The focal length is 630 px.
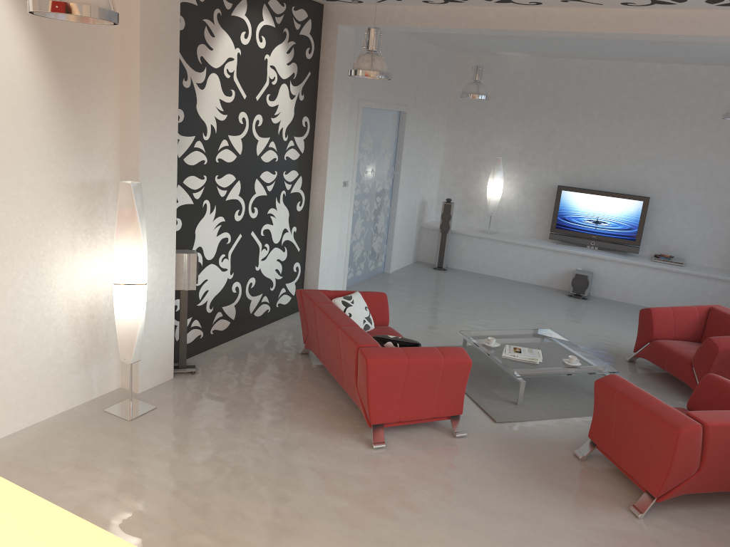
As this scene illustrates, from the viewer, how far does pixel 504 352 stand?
604cm

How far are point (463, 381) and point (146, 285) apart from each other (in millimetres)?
2517

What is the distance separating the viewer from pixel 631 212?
9596 mm

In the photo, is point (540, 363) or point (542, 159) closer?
point (540, 363)

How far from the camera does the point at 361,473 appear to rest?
437 cm

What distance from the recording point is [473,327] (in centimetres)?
771

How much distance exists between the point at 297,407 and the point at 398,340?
1044mm

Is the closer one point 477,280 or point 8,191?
point 8,191

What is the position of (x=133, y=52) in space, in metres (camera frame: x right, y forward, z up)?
(-1.67, 4.58, 1.60)

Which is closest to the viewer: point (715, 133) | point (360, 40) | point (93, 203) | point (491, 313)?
point (93, 203)

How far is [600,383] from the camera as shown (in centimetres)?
470

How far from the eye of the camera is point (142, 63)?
459cm

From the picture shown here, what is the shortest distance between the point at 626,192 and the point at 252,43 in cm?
647

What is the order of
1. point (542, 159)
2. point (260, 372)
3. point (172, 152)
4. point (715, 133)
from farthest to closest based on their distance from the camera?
point (542, 159) > point (715, 133) > point (260, 372) > point (172, 152)

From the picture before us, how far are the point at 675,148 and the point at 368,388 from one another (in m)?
7.12

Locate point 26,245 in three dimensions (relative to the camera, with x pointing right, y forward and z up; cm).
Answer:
(-229, 427, 19)

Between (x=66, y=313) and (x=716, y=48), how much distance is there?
740 centimetres

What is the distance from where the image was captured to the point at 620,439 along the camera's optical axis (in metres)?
4.53

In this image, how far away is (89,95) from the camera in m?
4.48

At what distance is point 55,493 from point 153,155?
8.13ft

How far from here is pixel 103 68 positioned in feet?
14.9

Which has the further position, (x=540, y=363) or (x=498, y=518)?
(x=540, y=363)

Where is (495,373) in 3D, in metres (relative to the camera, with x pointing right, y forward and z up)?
(1.30, 6.32, -1.00)
